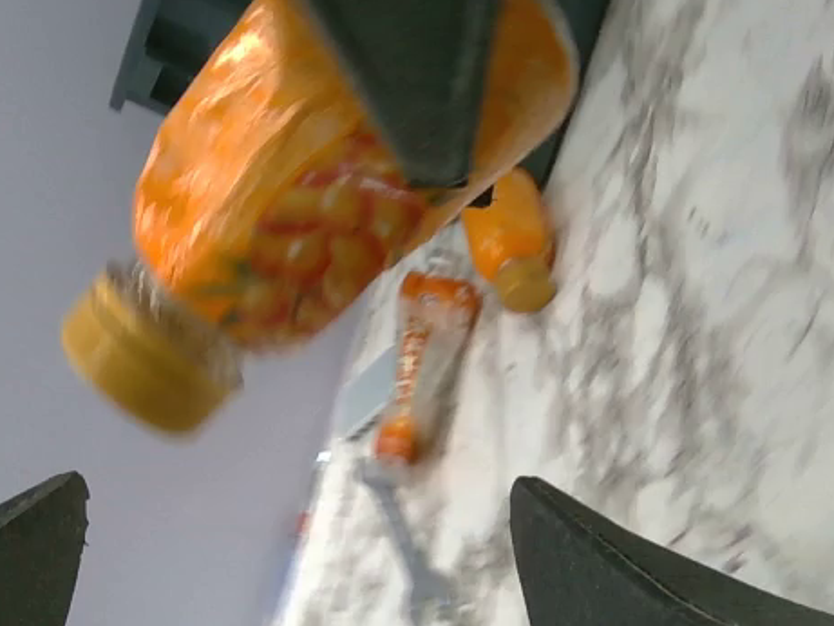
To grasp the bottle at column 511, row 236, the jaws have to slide right.
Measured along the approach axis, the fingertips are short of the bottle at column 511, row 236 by 355 millimeters.
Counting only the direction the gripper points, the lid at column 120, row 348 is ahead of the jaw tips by 20 millimeters.
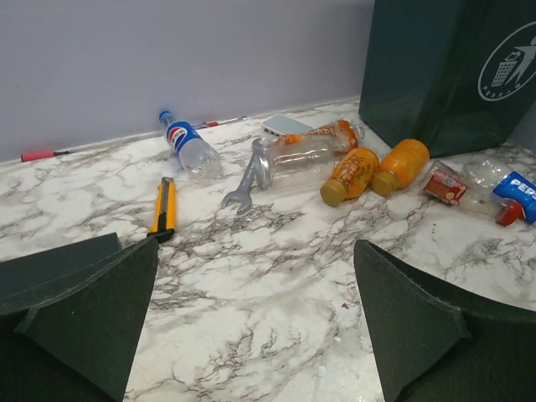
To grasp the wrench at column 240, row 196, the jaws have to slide left.
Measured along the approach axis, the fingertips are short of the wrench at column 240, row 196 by 285 millimeters.
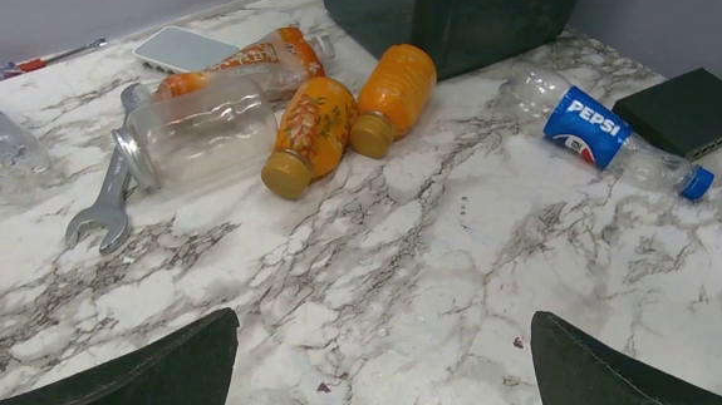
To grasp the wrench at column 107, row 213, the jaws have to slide left.
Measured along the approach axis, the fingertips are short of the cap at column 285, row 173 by 246 millimeters.
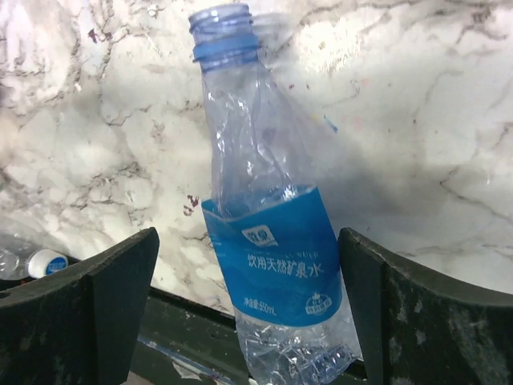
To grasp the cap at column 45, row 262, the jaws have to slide left.
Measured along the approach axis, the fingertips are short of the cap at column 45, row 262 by 77 millimeters.
